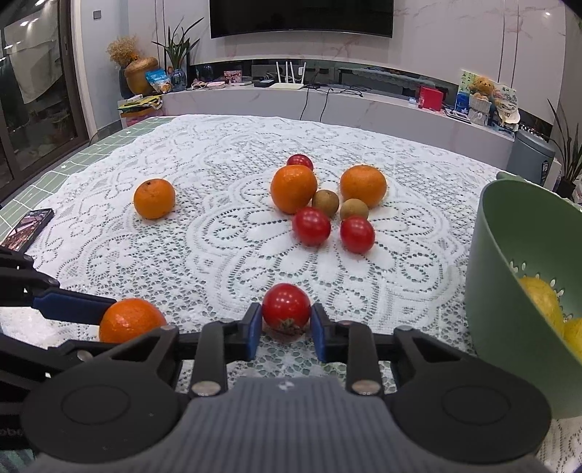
i need the depth for point (282, 345)
In centimeters, please. Just the number.
Answer: 16.0
Which one's further back, point (364, 93) or point (122, 253)?
Answer: point (364, 93)
Point (481, 428) vs point (233, 173), which is nearer the lens?
Answer: point (481, 428)
